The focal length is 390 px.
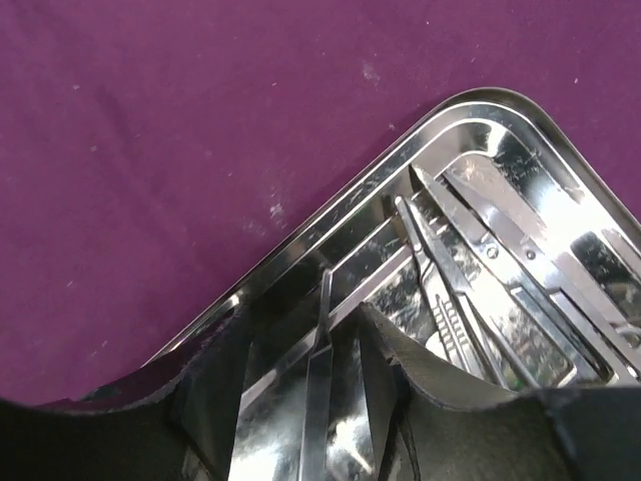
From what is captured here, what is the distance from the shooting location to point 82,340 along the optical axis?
0.494 ft

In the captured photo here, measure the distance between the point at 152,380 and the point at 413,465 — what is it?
5.3 cm

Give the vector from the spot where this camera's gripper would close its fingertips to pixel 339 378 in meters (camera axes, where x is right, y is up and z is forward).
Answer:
(0.013, -0.030, 0.008)

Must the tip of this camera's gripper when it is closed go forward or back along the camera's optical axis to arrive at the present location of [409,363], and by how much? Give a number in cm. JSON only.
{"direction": "back", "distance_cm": 6.1}

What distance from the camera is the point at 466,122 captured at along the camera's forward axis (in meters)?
0.16

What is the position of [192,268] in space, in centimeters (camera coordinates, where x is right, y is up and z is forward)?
(-5.3, -1.0, 15.4)

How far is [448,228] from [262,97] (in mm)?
92

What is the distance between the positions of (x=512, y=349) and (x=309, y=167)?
0.11 m

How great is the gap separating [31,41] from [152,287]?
10.6 centimetres

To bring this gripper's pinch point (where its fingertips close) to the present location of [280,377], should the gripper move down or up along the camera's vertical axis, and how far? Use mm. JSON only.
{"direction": "down", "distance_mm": 29}

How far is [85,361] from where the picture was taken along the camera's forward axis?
0.15m

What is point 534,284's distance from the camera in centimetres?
16.1

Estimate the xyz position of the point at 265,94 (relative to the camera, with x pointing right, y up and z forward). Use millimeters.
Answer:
(-25, 60, 157)

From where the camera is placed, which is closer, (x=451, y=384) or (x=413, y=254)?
(x=451, y=384)

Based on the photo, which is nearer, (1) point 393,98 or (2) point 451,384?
(2) point 451,384

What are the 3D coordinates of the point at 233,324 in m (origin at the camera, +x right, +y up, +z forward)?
(-0.028, -0.024, 0.119)

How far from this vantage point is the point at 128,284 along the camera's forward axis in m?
0.15

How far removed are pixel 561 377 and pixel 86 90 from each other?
225 millimetres

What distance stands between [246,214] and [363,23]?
0.302 ft

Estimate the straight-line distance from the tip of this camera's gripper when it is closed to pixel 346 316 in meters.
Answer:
0.02

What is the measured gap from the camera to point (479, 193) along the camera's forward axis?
0.16 m

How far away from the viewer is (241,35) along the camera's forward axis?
15.6 centimetres

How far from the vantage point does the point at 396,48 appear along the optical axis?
0.16 meters

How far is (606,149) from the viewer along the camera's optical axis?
16.6cm
